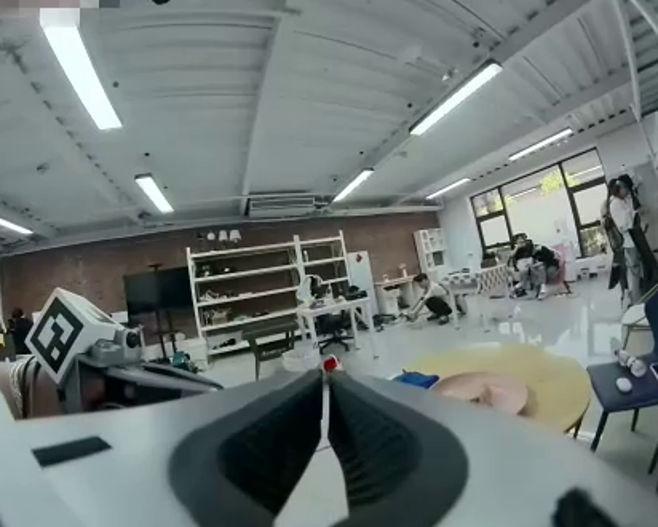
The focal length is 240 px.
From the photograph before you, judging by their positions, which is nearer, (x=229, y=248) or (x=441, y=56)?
(x=441, y=56)

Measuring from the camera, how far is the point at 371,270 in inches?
212.89

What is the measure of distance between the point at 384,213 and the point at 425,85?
11.247 ft

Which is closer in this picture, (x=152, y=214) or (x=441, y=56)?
(x=441, y=56)

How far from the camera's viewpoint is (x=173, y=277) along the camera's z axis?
398.7cm

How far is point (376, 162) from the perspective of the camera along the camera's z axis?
144.22 inches

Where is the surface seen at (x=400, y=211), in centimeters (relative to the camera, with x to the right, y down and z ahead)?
(170.6, -123.8, 558.4)

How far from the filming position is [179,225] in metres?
4.36

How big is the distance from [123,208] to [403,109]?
4.61 metres

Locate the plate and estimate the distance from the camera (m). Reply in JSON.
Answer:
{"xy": [489, 392], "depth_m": 0.517}

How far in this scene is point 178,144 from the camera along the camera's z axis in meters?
2.49

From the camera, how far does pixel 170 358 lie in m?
3.70

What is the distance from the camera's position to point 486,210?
16.521 ft

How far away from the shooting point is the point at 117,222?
3.87 metres

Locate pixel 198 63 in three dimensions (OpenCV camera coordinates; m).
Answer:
(-1.103, -1.696, 1.527)

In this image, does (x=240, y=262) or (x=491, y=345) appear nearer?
(x=491, y=345)

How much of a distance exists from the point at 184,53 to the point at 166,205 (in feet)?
7.97

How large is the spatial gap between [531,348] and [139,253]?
5.60 metres
